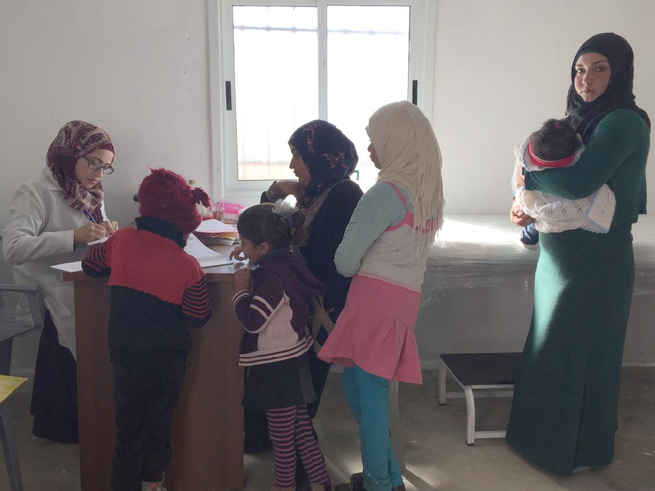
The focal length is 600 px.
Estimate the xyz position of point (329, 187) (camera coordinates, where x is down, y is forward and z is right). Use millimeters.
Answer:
(-179, 1874, 7)

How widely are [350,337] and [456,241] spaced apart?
0.86 metres

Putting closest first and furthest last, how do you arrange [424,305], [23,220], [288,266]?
[288,266] < [23,220] < [424,305]

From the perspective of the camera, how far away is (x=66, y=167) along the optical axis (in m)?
2.09

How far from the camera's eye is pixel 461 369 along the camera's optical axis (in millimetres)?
2368

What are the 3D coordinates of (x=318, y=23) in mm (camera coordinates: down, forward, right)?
(-1019, 2771, -42)

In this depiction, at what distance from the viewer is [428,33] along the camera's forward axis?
278 cm

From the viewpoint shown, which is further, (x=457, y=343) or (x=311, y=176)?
(x=457, y=343)

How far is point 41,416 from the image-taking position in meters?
2.18

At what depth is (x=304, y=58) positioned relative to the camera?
111 inches

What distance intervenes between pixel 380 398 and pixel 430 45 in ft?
5.75

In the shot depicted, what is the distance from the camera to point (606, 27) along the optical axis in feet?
7.36

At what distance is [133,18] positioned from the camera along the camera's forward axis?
8.43 feet

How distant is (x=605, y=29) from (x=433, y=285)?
1155 millimetres

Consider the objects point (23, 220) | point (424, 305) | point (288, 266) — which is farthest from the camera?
point (424, 305)

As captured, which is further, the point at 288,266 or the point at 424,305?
the point at 424,305

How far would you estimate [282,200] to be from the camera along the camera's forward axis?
211 centimetres

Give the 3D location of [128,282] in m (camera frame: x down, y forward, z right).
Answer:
(0.10, 1.58, -0.53)

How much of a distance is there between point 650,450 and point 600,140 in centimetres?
105

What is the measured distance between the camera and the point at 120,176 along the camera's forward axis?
268 centimetres

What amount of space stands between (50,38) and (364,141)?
1438 mm

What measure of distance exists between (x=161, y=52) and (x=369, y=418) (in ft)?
5.98
